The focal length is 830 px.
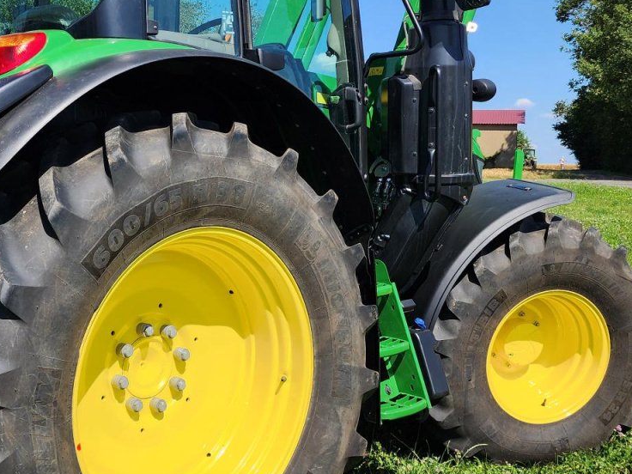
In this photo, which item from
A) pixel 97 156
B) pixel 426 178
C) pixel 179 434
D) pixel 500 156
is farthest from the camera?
pixel 500 156

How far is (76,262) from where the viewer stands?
2159 mm

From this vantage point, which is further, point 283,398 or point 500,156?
point 500,156

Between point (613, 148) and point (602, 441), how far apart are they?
4408 cm

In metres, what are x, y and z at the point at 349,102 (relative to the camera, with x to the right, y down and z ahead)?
(0.14, -0.58, 3.59)

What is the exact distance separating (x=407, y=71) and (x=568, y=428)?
1838 millimetres

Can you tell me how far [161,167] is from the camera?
2.37 m

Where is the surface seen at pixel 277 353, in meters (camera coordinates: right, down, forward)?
(-0.14, 0.40, 2.90)

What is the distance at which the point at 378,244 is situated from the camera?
149 inches

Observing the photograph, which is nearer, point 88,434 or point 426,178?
point 88,434

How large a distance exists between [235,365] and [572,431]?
1967 mm

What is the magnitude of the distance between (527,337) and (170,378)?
2175mm

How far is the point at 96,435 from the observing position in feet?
8.19

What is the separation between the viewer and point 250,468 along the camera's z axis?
9.25 ft

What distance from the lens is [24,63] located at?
7.79 feet

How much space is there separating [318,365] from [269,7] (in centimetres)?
143

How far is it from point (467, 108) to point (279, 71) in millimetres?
948

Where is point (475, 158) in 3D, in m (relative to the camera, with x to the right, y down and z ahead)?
(0.75, -0.38, 4.13)

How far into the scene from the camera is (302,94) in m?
2.81

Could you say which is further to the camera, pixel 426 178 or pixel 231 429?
pixel 426 178

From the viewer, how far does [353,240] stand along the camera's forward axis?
11.0 ft

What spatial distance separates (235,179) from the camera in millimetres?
2554

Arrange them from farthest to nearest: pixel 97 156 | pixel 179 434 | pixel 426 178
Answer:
pixel 426 178, pixel 179 434, pixel 97 156
